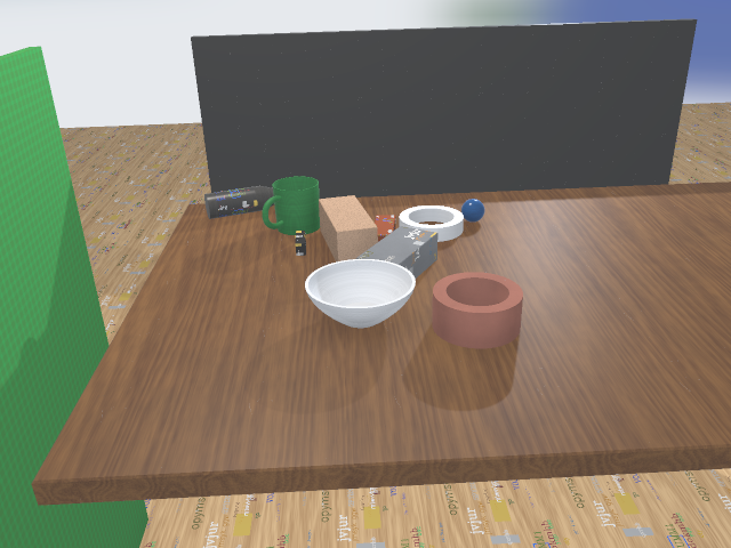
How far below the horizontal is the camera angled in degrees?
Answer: 26°
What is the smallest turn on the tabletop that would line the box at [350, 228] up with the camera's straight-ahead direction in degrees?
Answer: 13°
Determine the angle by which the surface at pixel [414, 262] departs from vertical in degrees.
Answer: 1°
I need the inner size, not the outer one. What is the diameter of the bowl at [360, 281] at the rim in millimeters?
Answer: 130 mm
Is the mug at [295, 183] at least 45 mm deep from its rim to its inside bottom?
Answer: yes
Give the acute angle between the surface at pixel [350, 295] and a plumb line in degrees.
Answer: 48°
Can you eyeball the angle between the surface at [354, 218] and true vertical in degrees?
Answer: 90°
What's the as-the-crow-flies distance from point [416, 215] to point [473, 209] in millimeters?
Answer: 97 mm
